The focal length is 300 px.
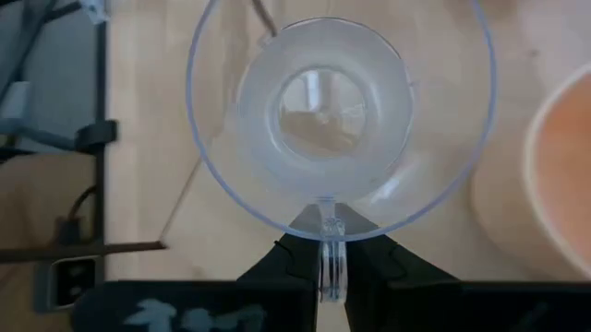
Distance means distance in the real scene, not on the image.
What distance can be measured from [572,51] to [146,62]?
398 millimetres

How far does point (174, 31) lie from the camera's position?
33.8 cm

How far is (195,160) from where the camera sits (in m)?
0.297

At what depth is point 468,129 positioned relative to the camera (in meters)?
0.199

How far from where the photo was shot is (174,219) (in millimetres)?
241

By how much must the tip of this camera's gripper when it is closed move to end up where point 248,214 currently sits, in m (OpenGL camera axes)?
(-0.046, -0.017, -0.112)

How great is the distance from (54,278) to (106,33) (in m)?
0.292

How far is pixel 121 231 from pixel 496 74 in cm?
37.4

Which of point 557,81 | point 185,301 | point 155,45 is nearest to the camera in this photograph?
point 185,301

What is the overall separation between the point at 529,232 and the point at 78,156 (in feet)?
1.382

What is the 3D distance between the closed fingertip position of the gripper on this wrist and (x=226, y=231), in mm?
135

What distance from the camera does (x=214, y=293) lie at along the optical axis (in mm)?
34

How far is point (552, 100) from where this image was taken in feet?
0.319

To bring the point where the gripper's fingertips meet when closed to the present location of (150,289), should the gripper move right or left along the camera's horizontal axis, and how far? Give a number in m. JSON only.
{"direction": "left", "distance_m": 0.028}

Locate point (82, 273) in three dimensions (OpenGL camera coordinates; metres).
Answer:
(-0.205, -0.102, -0.282)

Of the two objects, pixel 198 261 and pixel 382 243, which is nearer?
pixel 382 243

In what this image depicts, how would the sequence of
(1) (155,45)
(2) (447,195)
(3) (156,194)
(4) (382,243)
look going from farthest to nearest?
(1) (155,45), (3) (156,194), (2) (447,195), (4) (382,243)

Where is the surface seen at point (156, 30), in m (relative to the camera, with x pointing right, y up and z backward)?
(-0.165, 0.160, -0.348)

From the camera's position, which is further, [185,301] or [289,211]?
[289,211]

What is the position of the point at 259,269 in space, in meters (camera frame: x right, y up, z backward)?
(-0.008, -0.021, -0.062)

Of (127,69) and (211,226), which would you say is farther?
(127,69)

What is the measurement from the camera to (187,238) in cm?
23.4

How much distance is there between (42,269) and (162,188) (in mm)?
121

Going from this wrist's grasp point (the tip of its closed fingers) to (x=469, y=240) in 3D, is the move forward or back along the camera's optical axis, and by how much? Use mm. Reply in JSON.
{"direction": "forward", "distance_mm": 65}

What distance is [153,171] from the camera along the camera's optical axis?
31.1 cm

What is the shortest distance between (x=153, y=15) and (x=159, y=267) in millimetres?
290

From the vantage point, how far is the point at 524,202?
9.7 cm
